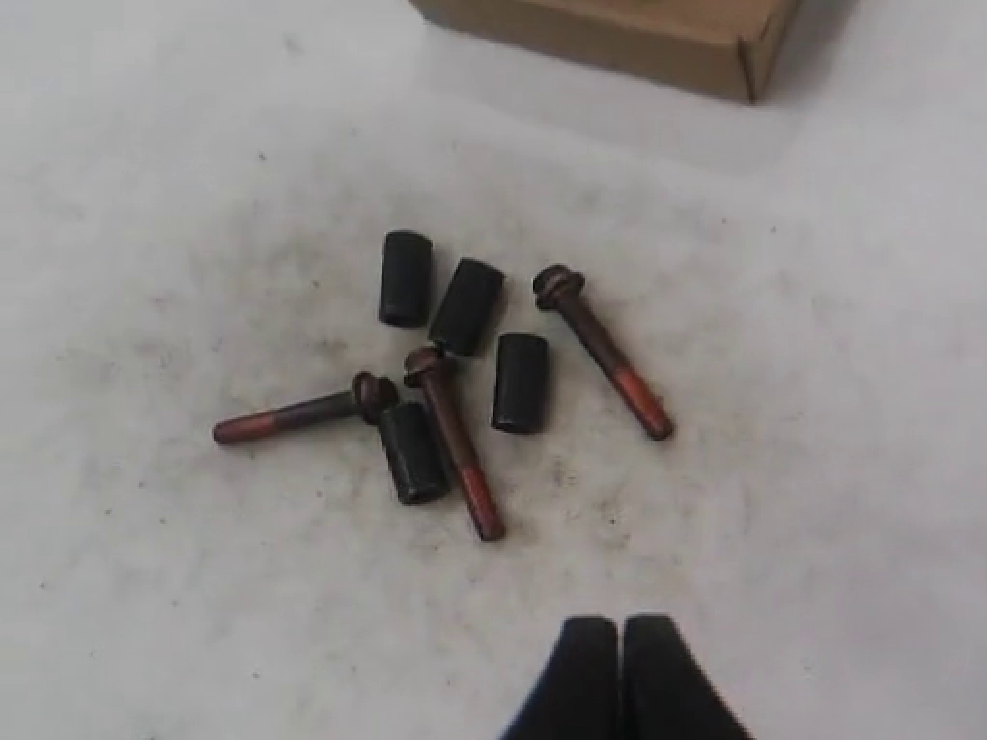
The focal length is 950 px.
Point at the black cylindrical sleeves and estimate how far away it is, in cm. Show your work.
Position in the image: (518, 379)
Edges: (518, 434), (527, 336)
Span in pixels = √((527 − 518)² + (434 − 336)²) = 98 px
True span ≈ 3.5 cm
Distance from the camera = focal length × true span / span in pixels = 950 × 3.5 / 98 = 33.9 cm
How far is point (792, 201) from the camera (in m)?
0.341
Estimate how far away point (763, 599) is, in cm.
30.6
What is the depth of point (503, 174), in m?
0.372
